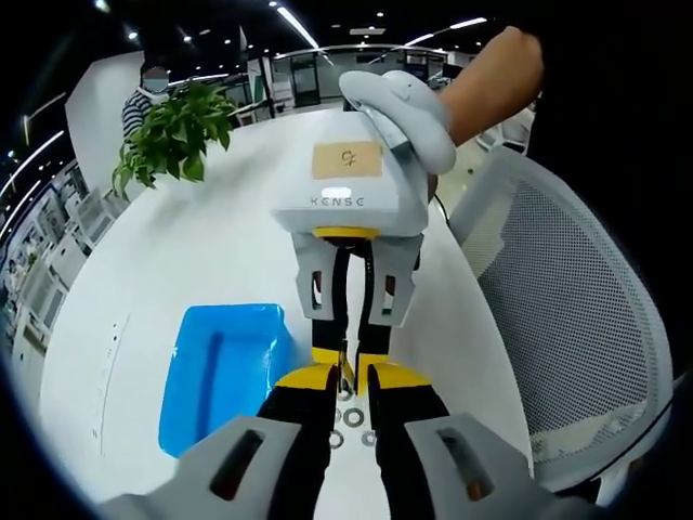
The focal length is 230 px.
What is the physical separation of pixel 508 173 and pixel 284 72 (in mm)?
6151

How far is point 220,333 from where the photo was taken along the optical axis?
0.235 metres

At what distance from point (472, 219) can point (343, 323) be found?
0.286m

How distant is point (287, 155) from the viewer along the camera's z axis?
0.671 metres

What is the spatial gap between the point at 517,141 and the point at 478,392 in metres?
2.160

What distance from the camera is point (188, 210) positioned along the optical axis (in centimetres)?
48.5

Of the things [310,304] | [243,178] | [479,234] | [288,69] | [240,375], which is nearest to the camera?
[310,304]

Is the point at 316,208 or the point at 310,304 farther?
the point at 310,304

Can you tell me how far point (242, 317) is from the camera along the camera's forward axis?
0.213 metres

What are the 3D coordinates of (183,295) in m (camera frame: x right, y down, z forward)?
(-0.264, 0.053, 0.287)

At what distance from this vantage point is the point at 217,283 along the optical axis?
301 millimetres

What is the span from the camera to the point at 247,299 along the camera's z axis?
278 mm

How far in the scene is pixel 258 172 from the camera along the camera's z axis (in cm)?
58.9

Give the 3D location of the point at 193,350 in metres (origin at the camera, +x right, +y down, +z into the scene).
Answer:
(-0.174, 0.098, 0.194)

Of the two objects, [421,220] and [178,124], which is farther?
[178,124]

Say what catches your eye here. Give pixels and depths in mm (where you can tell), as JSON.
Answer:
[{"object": "potted plant", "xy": [174, 135], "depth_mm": 330}, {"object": "mesh chair", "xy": [585, 326]}, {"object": "blue container", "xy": [218, 369], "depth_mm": 205}]

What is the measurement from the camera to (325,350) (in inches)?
6.05

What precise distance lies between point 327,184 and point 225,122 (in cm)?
58.5
